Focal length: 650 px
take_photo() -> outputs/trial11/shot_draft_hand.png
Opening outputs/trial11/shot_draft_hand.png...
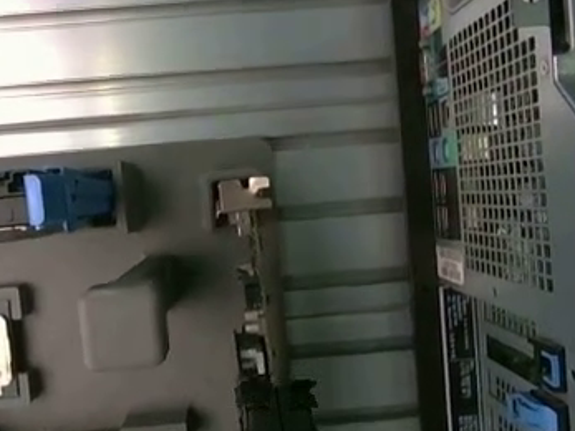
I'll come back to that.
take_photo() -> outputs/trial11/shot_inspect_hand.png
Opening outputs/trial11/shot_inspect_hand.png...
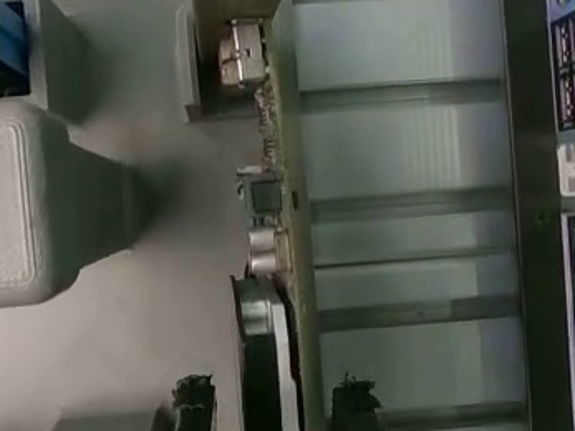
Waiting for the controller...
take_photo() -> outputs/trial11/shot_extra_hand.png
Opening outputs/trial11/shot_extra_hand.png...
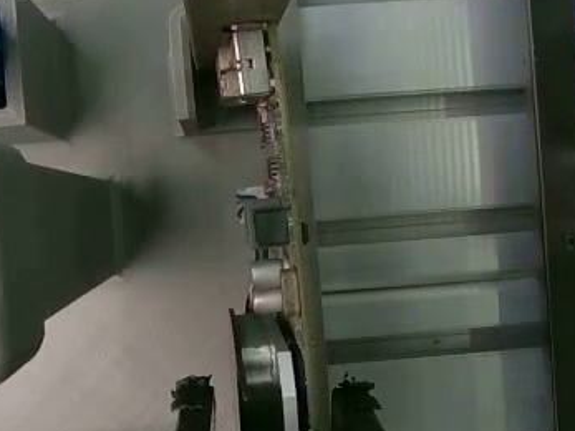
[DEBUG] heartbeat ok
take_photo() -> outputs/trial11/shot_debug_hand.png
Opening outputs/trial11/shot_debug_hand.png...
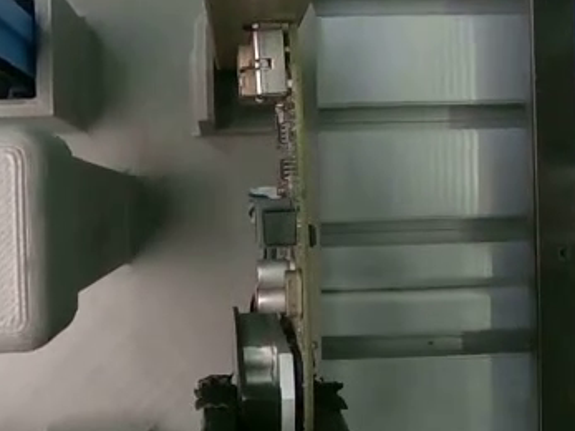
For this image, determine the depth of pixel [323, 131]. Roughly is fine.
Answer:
Roughly 229 mm.
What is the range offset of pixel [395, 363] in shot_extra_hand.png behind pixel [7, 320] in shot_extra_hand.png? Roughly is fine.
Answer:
Roughly 151 mm.
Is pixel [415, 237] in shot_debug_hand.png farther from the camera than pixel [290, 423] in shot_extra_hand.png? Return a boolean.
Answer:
True
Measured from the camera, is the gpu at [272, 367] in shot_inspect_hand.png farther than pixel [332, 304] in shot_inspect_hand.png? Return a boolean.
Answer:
False
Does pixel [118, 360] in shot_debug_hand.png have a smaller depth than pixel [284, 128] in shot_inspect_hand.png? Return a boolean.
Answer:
False
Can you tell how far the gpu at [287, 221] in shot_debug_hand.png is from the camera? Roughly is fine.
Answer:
Roughly 146 mm.
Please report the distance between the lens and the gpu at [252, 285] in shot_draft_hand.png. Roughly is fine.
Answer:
Roughly 299 mm.
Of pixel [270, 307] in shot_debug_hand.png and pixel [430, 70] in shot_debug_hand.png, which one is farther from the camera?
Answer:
Pixel [430, 70] in shot_debug_hand.png.
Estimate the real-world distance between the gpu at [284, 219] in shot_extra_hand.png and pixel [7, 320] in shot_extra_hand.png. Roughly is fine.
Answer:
Roughly 72 mm.
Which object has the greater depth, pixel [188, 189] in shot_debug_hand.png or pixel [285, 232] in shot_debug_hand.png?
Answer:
Pixel [188, 189] in shot_debug_hand.png.
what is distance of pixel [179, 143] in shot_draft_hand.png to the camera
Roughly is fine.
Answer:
Roughly 363 mm.
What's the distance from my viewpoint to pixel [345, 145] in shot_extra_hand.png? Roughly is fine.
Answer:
Roughly 219 mm.
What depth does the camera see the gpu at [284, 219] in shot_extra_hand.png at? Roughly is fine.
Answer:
Roughly 136 mm.
